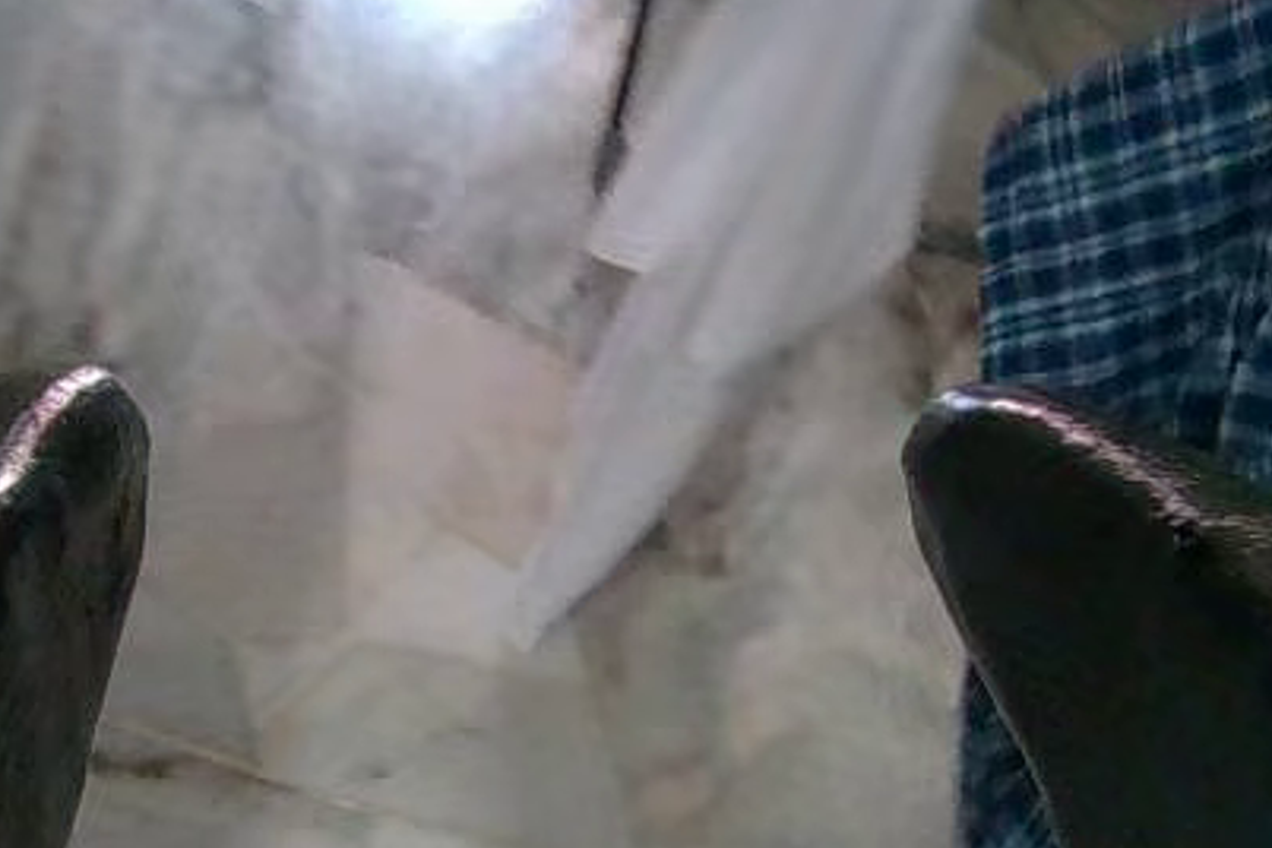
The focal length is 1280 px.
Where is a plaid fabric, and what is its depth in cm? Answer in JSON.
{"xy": [1235, 216], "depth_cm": 36.5}
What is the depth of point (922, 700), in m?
0.943
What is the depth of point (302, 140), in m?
1.274
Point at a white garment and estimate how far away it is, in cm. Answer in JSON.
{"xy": [764, 200], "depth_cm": 57.6}
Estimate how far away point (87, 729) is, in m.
0.090
